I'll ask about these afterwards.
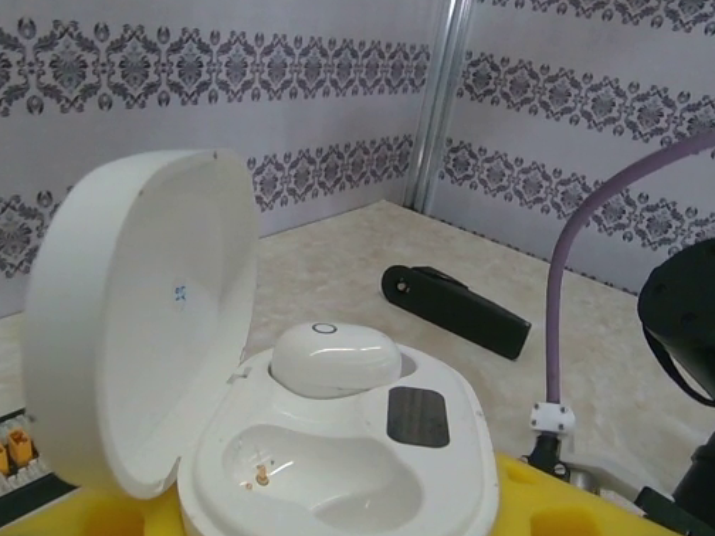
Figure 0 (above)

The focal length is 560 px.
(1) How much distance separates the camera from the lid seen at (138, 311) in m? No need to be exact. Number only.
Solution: 0.07
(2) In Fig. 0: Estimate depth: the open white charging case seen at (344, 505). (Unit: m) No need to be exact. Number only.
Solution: 0.06
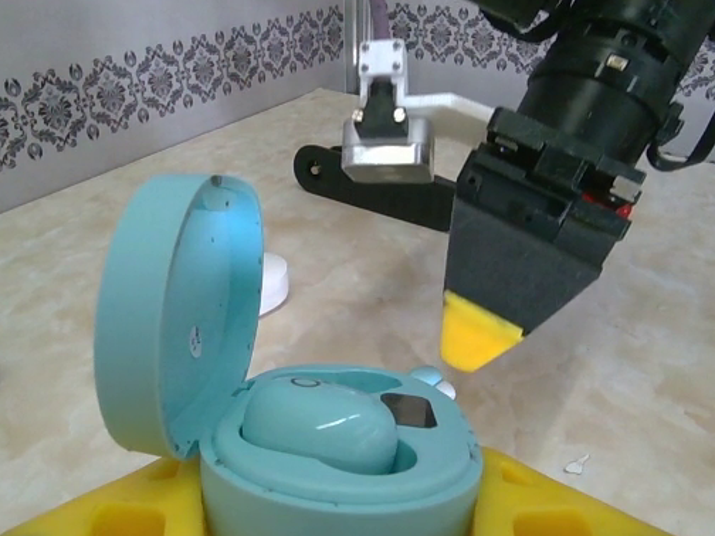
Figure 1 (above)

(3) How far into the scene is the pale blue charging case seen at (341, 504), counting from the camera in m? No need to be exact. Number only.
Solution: 0.06
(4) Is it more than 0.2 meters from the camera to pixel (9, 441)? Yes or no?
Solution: Yes.
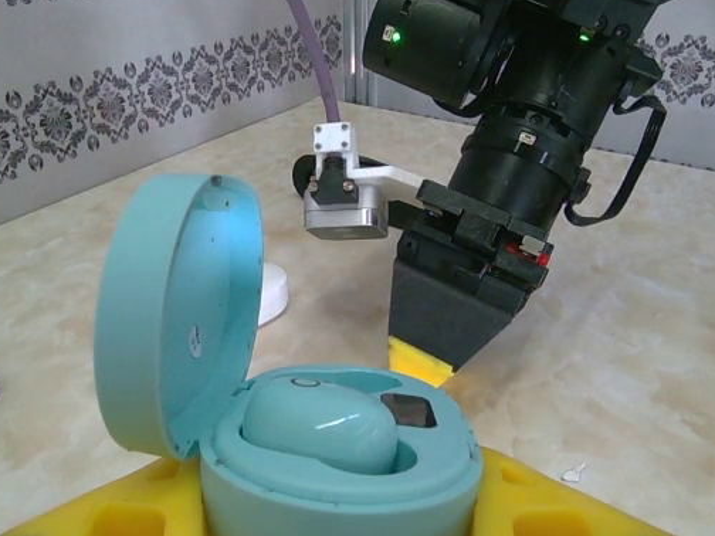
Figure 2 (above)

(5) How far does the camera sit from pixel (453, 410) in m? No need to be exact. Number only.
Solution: 0.09
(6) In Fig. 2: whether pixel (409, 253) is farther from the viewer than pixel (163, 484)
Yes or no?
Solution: Yes.
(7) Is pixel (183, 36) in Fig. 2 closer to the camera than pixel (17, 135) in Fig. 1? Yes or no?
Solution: No.
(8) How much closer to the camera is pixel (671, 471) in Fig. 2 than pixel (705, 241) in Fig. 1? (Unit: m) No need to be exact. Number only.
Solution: 0.17
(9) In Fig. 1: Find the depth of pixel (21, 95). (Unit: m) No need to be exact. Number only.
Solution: 0.46
